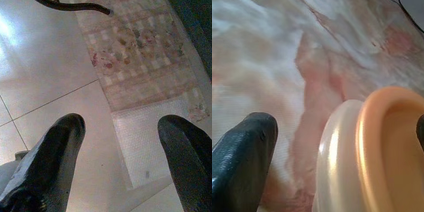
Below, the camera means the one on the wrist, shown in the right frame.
The picture puts the spot at pixel (270, 53) at a depth of 175 mm.
The camera sees the spot at pixel (299, 109) at a depth of 158 mm.
In terms of distance to the camera, between the spot at pixel (385, 102) and the spot at pixel (325, 74) the larger belongs to the spot at pixel (325, 74).
Ranking the spot at pixel (353, 72) and the spot at pixel (311, 118) by depth, the farther comes out as the spot at pixel (353, 72).
The spot at pixel (416, 96) has a depth from the camera of 121 mm.
The direct distance between the spot at pixel (385, 102) and the spot at pixel (270, 53) works out to 104 mm.
